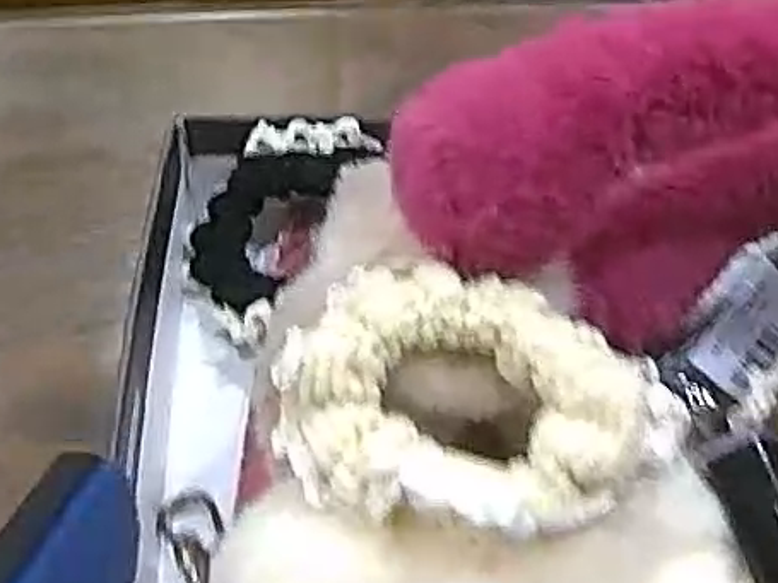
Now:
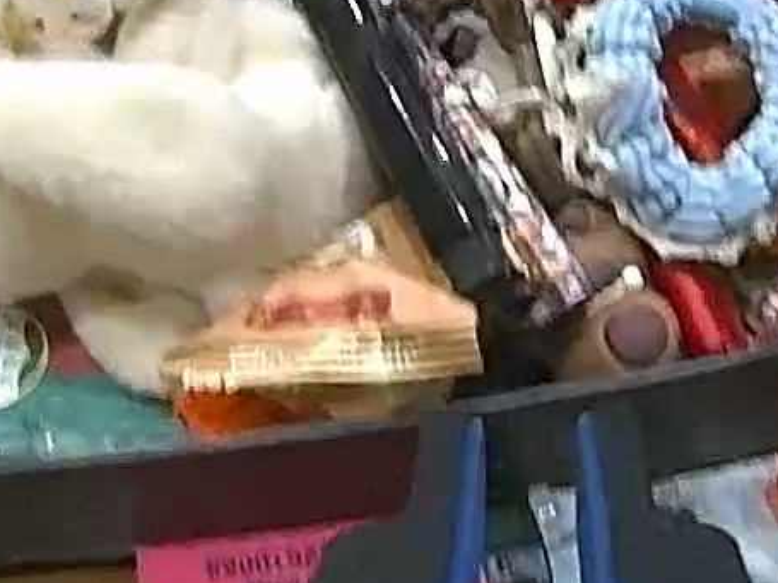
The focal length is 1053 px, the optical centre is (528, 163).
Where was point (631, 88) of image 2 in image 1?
out of view
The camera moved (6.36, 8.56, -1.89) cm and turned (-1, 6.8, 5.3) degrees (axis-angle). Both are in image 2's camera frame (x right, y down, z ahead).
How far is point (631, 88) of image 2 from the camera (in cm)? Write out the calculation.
Match in image 1: out of view, so can't triangulate
Depth ≈ 20.3 cm
